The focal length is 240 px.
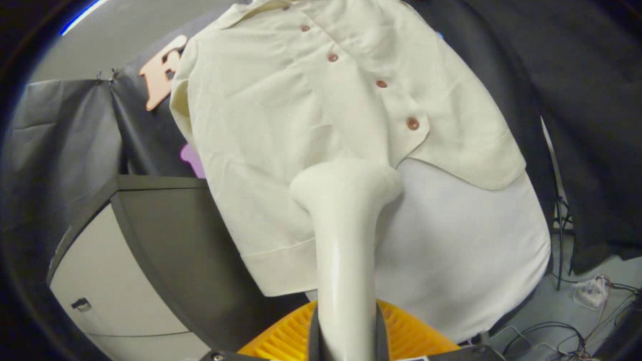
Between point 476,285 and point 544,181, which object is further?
point 544,181

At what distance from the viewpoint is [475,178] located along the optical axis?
0.24m

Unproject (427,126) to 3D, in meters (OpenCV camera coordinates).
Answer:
(0.127, -0.079, 0.262)

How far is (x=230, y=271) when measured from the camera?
9.53 inches

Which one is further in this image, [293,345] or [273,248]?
[273,248]

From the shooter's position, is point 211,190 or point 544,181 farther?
point 544,181

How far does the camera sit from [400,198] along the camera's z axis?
10.01 inches

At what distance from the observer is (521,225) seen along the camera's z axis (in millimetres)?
219

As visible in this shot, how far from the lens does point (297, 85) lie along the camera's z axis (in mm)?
288

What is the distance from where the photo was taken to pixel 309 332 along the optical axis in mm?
93

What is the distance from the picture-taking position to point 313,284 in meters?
0.26

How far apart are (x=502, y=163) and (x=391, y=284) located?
224mm

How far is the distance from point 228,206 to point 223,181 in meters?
0.04

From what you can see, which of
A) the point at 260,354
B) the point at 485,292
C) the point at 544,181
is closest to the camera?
the point at 260,354

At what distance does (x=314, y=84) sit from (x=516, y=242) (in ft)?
1.16

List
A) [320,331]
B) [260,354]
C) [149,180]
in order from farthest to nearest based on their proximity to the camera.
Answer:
[149,180] → [320,331] → [260,354]

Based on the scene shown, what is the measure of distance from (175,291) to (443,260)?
277 millimetres

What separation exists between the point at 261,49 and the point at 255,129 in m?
0.16

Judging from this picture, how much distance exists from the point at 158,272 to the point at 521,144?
969 mm

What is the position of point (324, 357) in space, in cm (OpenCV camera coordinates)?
(-0.2, 9.9, 8.5)

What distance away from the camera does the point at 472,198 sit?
0.786 ft

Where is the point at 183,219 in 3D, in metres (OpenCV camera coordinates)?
(-0.143, 0.042, 0.212)

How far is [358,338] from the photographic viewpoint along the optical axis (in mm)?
91
